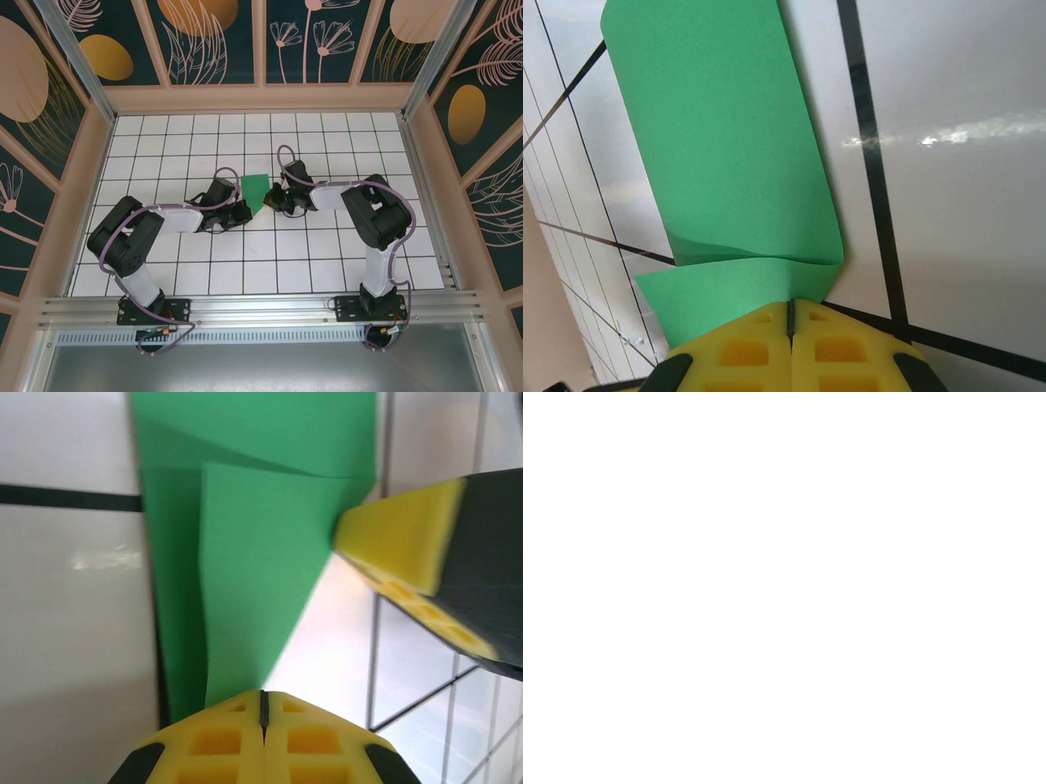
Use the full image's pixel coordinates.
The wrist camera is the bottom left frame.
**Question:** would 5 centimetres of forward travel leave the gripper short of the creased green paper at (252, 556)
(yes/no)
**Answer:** no

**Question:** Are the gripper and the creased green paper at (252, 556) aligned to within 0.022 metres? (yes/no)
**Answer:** no

